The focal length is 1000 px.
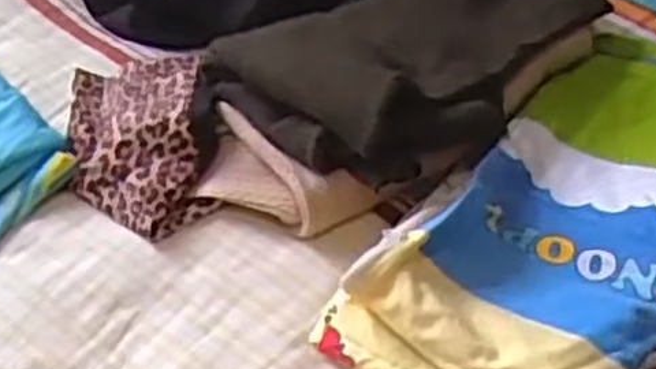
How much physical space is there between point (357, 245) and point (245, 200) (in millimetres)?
85

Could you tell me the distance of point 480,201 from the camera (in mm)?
660

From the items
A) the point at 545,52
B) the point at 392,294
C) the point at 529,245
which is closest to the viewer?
the point at 392,294

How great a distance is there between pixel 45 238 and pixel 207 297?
126 mm

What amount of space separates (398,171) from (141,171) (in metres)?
0.18

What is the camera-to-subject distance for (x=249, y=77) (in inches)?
28.50

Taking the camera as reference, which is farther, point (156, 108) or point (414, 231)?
point (156, 108)

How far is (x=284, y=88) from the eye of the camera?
2.262ft

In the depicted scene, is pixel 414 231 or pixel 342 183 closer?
pixel 414 231

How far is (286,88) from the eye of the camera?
688 millimetres

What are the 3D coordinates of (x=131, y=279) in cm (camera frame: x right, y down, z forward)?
(-13.4, 6.5, 68.5)

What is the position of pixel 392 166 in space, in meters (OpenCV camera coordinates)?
(0.044, -0.012, 0.677)

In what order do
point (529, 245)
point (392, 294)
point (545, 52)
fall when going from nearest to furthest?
point (392, 294) < point (529, 245) < point (545, 52)

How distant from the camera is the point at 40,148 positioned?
28.61 inches

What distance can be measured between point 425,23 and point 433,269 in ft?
0.75

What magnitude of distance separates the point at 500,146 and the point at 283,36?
0.18m

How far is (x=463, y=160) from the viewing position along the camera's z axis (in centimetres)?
73.2

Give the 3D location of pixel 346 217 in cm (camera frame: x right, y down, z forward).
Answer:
(1.3, 2.4, 70.7)

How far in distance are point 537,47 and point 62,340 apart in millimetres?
401

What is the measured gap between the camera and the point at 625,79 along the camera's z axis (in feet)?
2.52

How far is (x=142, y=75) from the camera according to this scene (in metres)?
0.77

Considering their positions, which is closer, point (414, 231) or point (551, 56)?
point (414, 231)

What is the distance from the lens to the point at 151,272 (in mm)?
687
